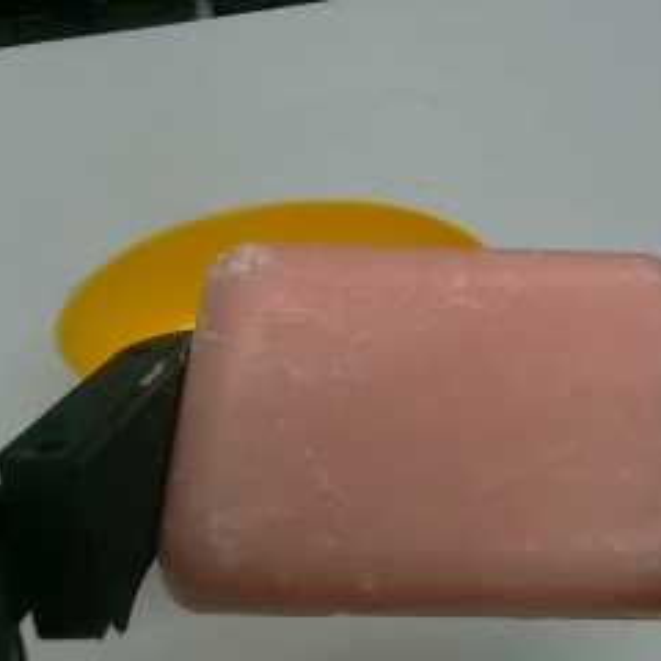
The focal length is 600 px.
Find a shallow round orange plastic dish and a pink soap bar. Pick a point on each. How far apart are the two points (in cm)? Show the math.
Shallow round orange plastic dish: at (133, 301), depth ≈ 18.2 cm
Pink soap bar: at (453, 453), depth ≈ 7.4 cm
Difference in the image plane ≈ 8.8 cm
Depth difference = 18.2 - 7.4 = 10.8 cm
Total distance = √(difference in the image plane² + depth difference²) = √(8.8² + 10.8²) = 13.9 cm
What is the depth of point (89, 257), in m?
0.25
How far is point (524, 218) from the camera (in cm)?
27.8
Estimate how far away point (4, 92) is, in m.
0.31
